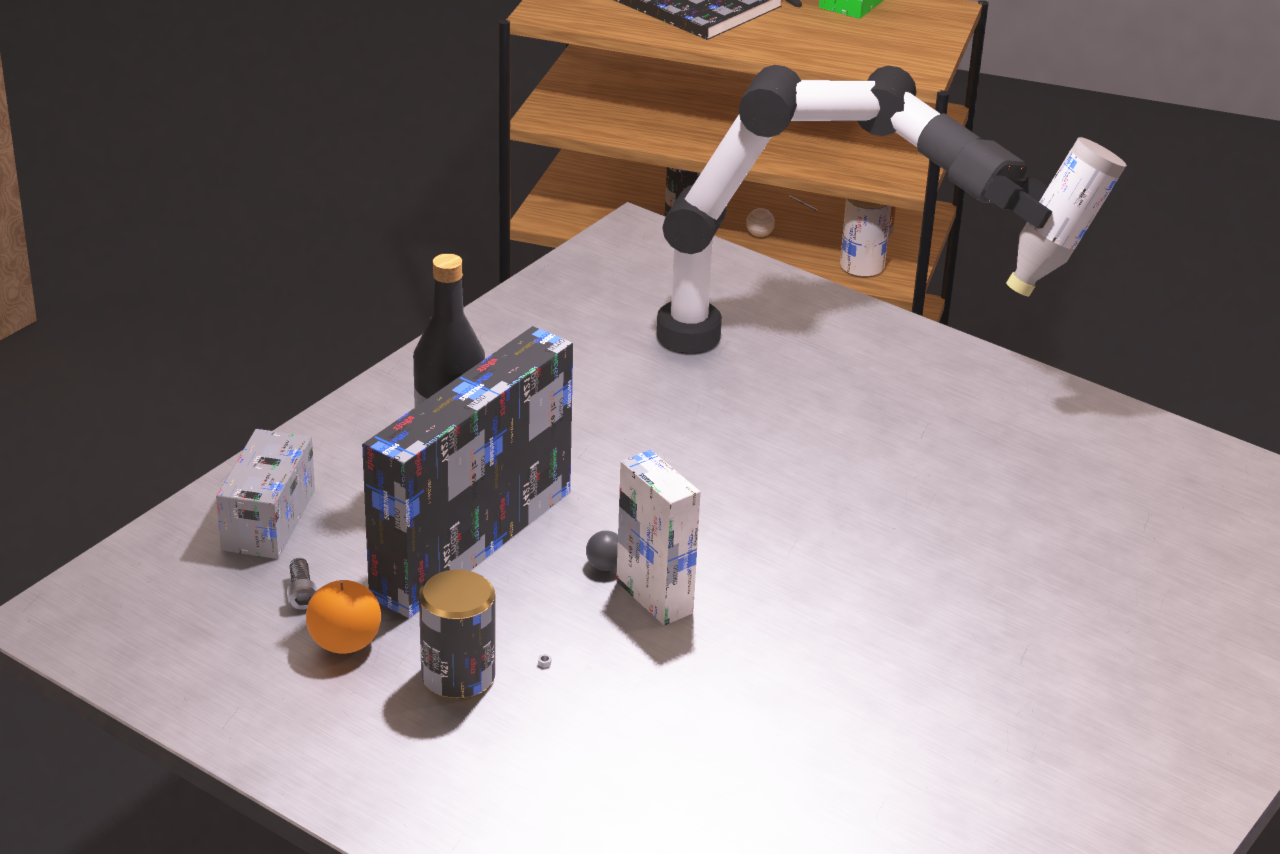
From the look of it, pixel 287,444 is 252 cm from the camera.
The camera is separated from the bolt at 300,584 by 239 cm.
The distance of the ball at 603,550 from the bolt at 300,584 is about 32 cm.
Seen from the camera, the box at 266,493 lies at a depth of 245 cm.
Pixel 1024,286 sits 264 cm from the camera.
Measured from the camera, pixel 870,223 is 338 cm away.
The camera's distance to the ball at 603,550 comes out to 245 cm.
